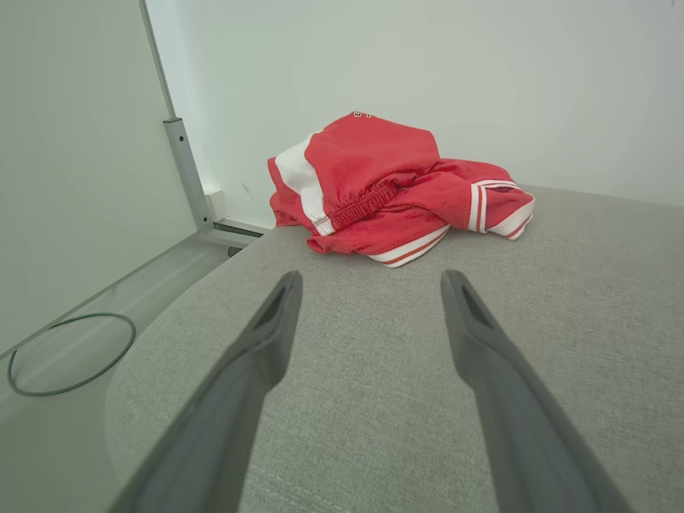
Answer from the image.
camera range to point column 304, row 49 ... 73.8 cm
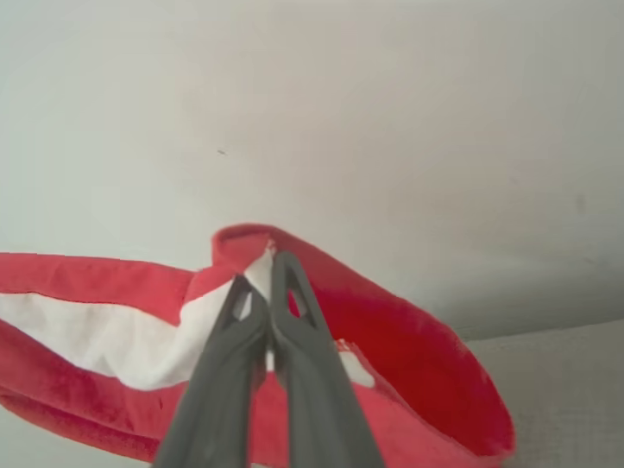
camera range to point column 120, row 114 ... 39.5 cm
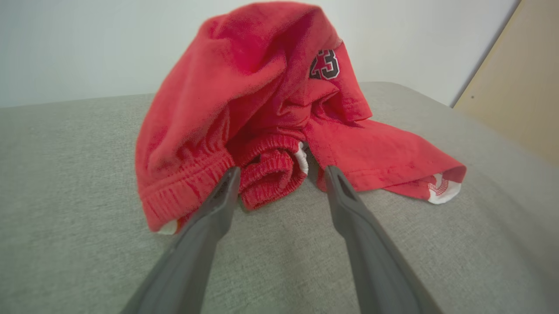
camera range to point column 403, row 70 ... 75.0 cm
